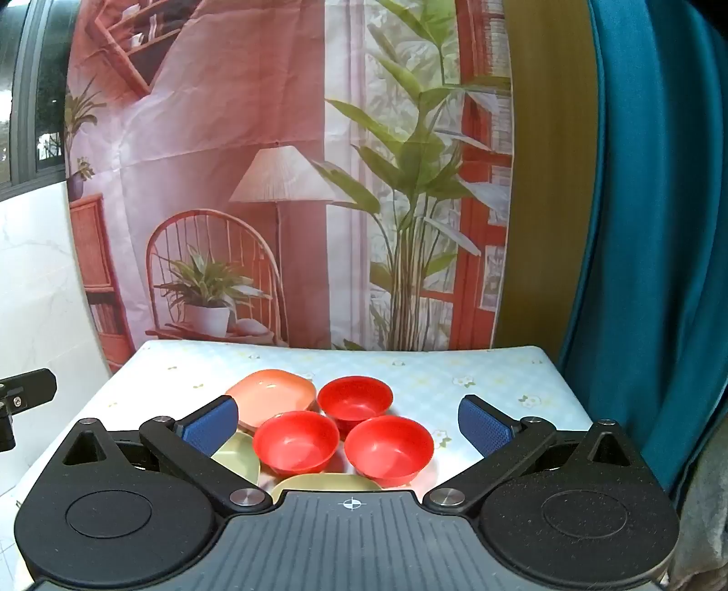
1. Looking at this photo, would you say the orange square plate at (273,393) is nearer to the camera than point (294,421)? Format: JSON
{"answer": false}
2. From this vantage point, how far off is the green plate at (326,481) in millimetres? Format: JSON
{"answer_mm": 411}
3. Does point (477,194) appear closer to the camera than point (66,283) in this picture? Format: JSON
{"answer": true}
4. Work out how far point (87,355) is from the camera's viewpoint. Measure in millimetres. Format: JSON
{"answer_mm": 1060}
